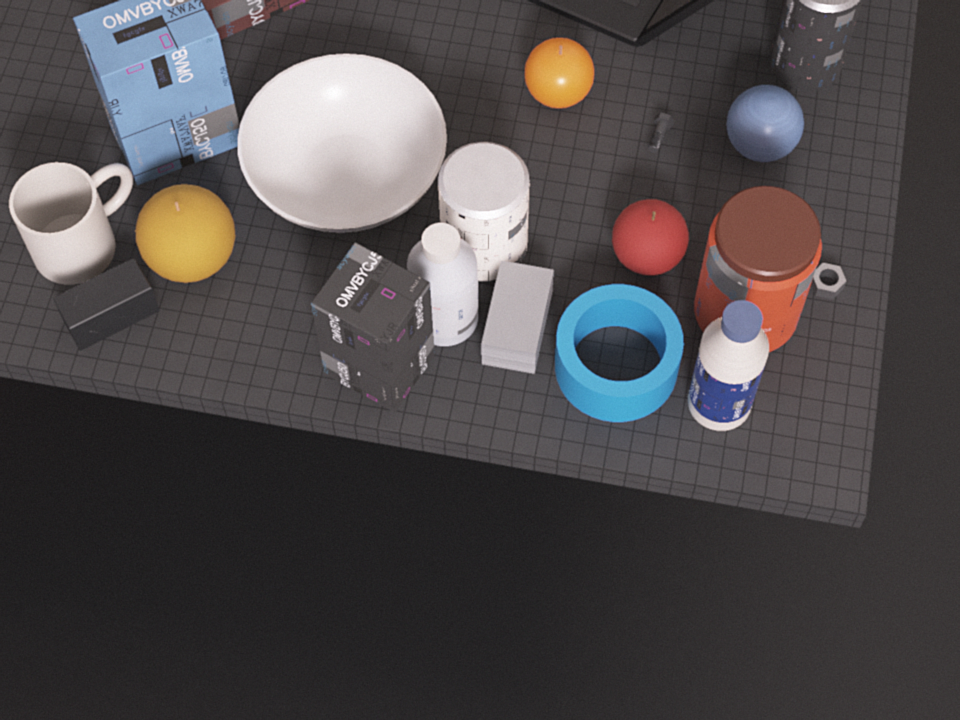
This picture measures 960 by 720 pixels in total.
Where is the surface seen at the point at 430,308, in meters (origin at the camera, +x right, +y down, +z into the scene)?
(-0.039, -0.041, 1.373)

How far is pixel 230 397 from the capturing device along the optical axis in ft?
4.706

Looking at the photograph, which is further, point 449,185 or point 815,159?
point 815,159

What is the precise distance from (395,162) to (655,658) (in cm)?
98.6

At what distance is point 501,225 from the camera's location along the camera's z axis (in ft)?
4.596

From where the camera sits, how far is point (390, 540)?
2352 millimetres

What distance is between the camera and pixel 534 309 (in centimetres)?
142.7

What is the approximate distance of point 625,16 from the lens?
1593 mm

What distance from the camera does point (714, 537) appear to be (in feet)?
7.713

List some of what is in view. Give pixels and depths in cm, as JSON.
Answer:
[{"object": "bottle", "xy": [448, 282], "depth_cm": 136.9}, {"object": "bowl", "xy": [342, 142], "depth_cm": 154.2}]

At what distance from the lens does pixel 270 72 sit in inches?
62.28

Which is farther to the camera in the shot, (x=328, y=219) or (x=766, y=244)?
(x=328, y=219)

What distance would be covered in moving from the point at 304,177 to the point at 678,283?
34.2cm

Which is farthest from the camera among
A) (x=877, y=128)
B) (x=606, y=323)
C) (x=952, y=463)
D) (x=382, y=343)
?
(x=952, y=463)

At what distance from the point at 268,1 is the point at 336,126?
0.143 m

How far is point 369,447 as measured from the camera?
241.4 centimetres

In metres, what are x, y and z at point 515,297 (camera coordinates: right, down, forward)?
(0.029, -0.052, 1.432)

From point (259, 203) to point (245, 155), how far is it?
49 millimetres
